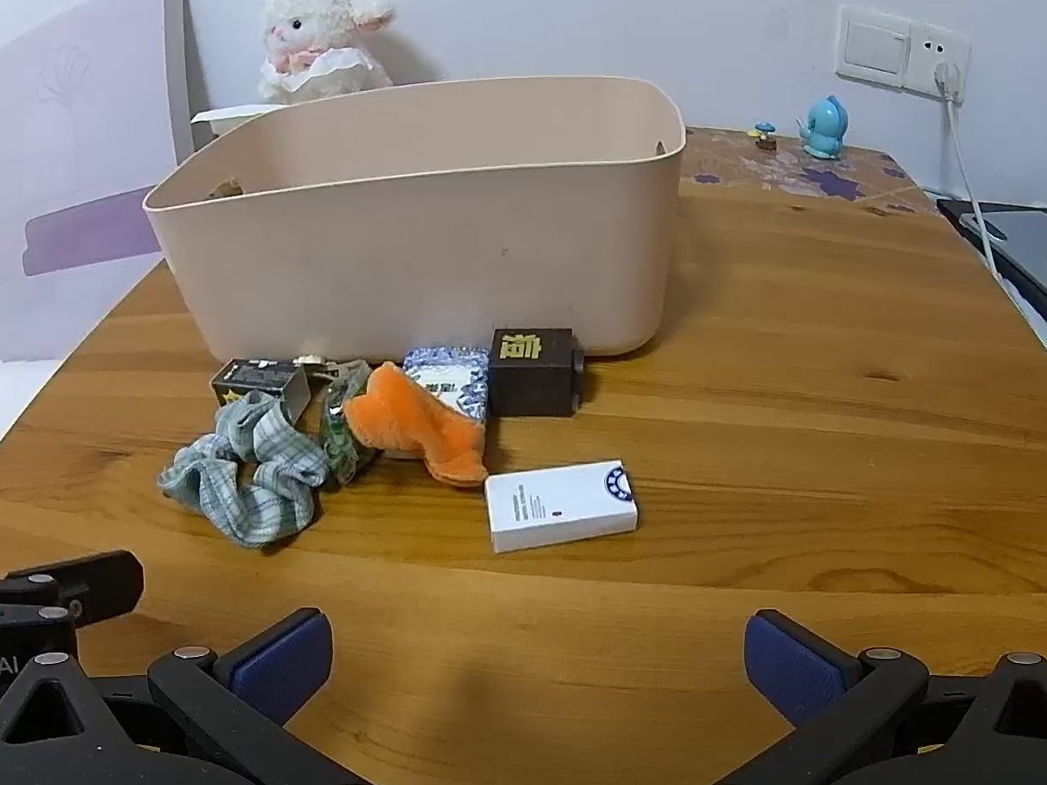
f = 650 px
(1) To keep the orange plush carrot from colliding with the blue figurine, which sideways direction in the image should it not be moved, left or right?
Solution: Right.
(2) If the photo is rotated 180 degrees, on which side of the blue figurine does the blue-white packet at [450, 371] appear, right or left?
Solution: Right.
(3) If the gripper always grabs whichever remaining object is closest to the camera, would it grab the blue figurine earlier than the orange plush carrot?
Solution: No.
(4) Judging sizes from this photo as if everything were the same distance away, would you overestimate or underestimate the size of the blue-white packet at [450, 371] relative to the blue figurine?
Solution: Overestimate.
